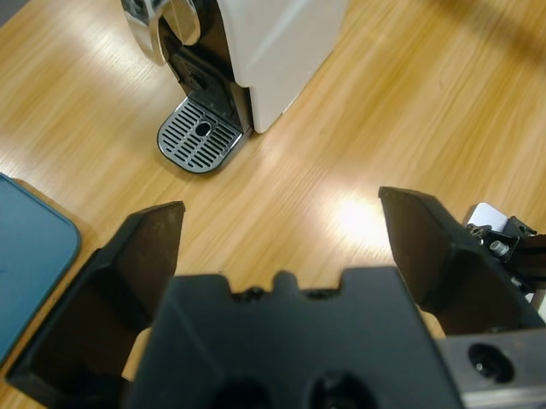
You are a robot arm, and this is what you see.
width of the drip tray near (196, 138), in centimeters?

8.4 cm

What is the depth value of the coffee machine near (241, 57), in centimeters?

19.0 cm

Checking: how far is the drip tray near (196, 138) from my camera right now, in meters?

0.298 m

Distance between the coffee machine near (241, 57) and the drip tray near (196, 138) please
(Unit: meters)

0.131 m

